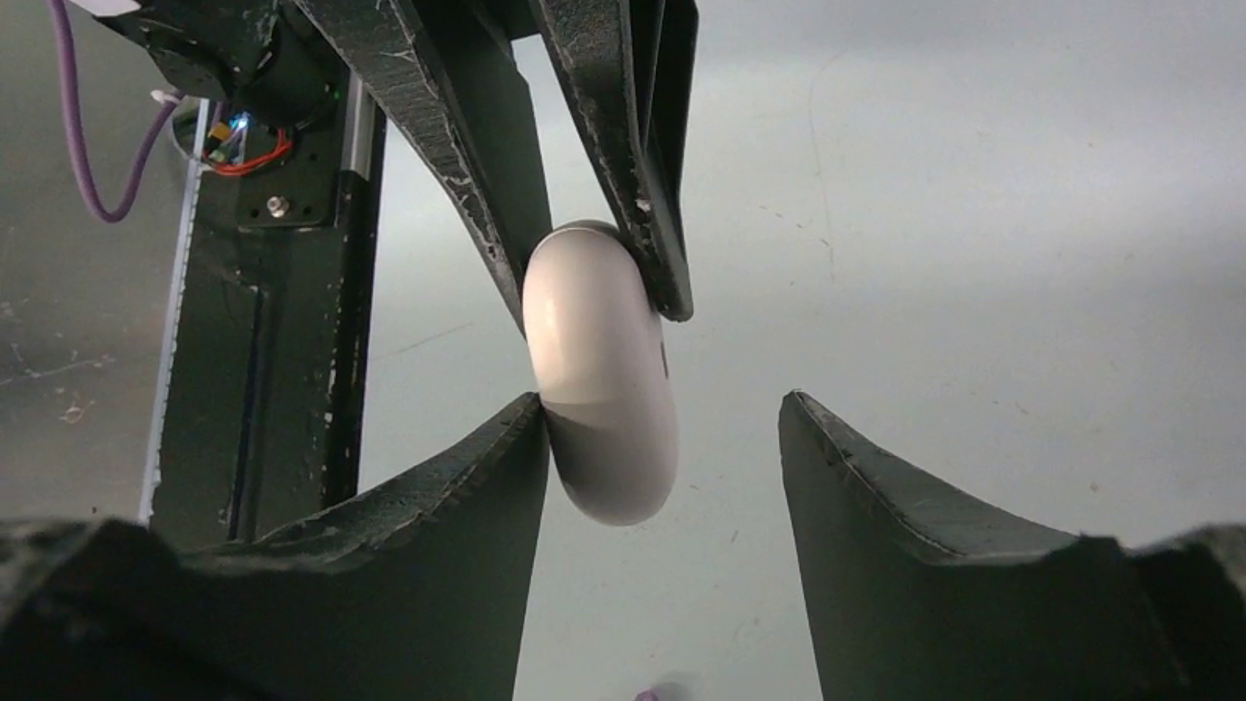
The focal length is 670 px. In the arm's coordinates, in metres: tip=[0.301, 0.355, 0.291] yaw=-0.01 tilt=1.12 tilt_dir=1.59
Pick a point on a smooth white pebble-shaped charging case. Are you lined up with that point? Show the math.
Smooth white pebble-shaped charging case: at (590, 317)
Spot straight below the gripper: (665, 406)
Offset right in the picture ≈ -0.012 m
Offset up in the picture ≈ 0.015 m
Picture right, in the arm's axes = (cos(yaw), sin(yaw)) = (cos(-0.01), sin(-0.01)) = (1.000, -0.010)
Picture up, in the arm's axes = (-sin(yaw), cos(yaw)) = (0.010, 1.000)
Move = offset right × picture right + offset up × picture up = -0.012 × (1.000, -0.010) + 0.015 × (0.010, 1.000) = (-0.012, 0.015) m
Target = tip + move = (0.301, 0.355) + (-0.012, 0.015) = (0.289, 0.370) m
Length of the move = √((-0.012)² + 0.015²) = 0.019 m
Lined up (within 0.02 m)? 0.019 < 0.02, so yes
